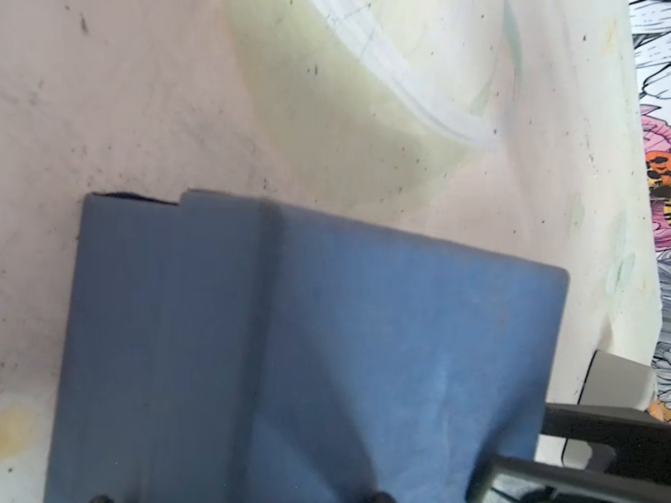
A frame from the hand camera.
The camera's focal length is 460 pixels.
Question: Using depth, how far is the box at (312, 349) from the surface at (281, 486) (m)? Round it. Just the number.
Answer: 0.02

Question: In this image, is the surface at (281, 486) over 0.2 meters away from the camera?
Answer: No.

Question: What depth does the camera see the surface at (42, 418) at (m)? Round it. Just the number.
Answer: 0.11

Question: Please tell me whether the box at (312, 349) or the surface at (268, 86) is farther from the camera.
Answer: surface at (268, 86)

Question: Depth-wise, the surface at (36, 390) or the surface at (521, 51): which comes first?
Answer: surface at (36, 390)

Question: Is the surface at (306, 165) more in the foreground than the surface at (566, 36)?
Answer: Yes.

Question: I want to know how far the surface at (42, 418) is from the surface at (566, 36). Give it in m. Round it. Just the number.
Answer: 0.38

